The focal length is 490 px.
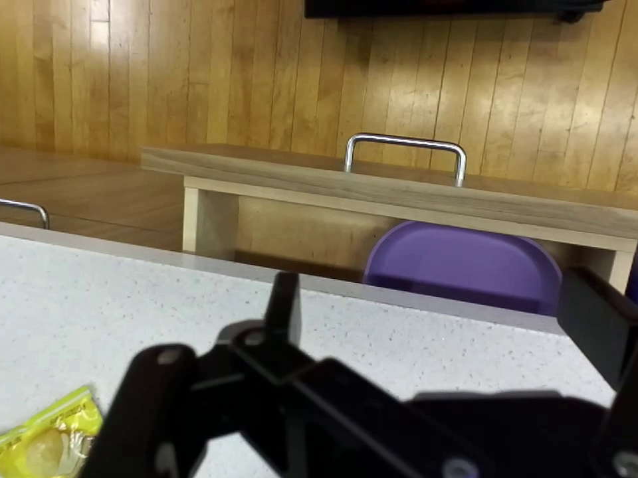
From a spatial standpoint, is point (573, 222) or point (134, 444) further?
point (573, 222)

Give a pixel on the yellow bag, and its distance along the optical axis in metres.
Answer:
(46, 441), 0.406 metres

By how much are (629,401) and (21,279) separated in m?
0.431

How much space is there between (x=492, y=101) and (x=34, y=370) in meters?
1.083

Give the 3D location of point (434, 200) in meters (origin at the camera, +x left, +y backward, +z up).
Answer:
(-0.089, -0.373, 0.030)

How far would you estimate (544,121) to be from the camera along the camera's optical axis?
1135 millimetres

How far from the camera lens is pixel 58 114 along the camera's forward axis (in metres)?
1.468

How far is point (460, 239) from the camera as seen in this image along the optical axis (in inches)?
18.07

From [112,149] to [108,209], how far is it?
846mm

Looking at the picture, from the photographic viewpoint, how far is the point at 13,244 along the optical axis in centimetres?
39.6

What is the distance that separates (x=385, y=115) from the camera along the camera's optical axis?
4.031 feet

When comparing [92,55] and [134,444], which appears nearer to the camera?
[134,444]

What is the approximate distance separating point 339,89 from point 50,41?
86.6cm

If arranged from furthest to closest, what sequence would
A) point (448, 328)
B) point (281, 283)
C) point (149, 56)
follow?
point (149, 56) → point (448, 328) → point (281, 283)

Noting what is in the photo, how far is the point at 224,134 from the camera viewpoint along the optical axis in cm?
134.4

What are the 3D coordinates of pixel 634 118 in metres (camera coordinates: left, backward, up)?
(-0.719, -1.084, 0.275)

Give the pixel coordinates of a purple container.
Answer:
[464,261]

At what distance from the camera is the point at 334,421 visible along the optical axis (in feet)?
0.274

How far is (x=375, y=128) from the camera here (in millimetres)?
1241
